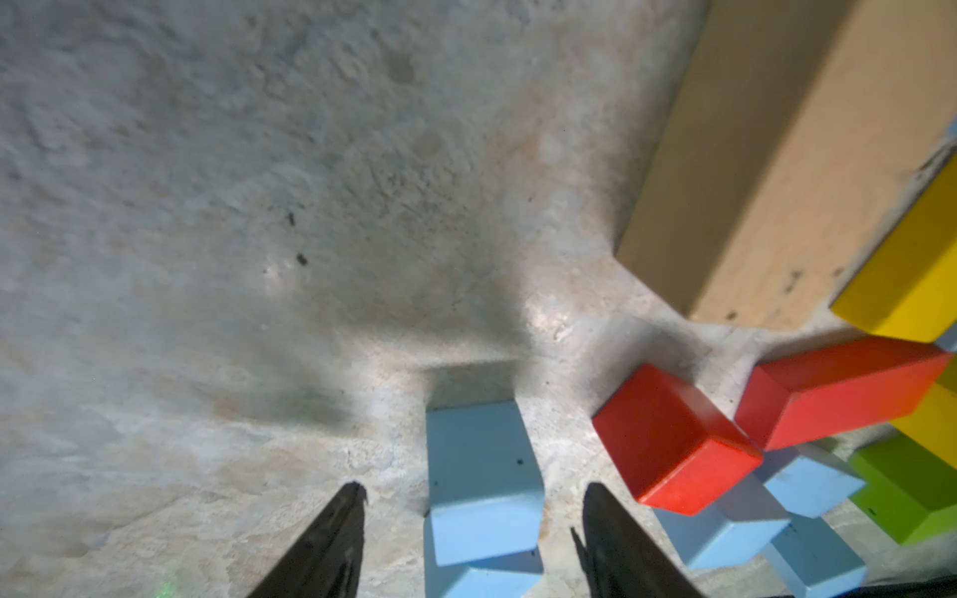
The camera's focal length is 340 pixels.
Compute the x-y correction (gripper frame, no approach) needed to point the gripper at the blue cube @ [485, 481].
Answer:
0.003 m right / 0.008 m up
